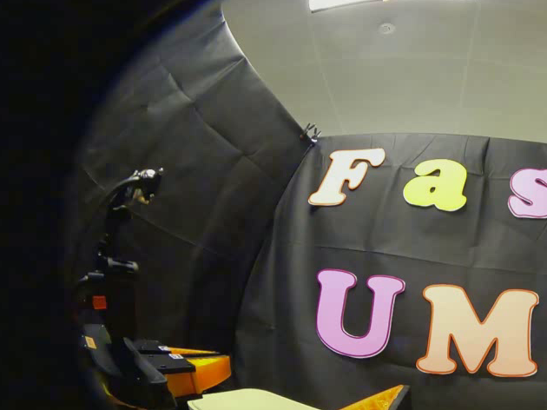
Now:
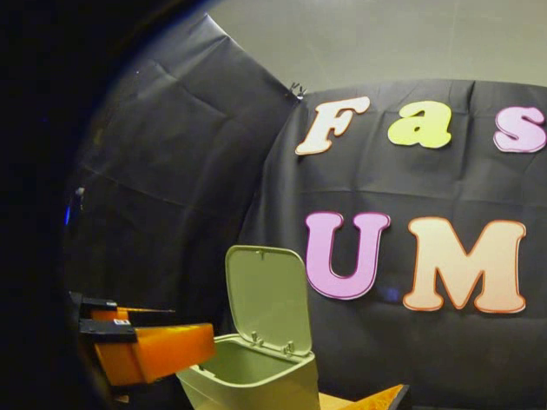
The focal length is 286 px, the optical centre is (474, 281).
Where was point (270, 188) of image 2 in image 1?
[282, 236]
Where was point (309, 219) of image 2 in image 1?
[321, 275]
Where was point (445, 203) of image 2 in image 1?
[460, 270]
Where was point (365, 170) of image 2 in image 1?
[380, 229]
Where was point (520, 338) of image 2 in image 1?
[531, 399]
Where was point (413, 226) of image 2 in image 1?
[428, 292]
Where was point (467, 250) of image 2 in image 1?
[481, 318]
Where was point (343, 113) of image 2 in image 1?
[358, 164]
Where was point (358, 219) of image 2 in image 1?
[372, 281]
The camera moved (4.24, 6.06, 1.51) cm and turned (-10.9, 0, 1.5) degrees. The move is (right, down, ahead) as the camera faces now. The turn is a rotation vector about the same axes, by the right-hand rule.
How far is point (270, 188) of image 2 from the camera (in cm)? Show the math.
Same point in image 1: (282, 236)
Lens distortion: too large to triangulate
Estimated depth: about 81.3 cm
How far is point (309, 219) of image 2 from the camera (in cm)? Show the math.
Same point in image 1: (321, 275)
Lens distortion: too large to triangulate
Estimated depth: about 81.9 cm
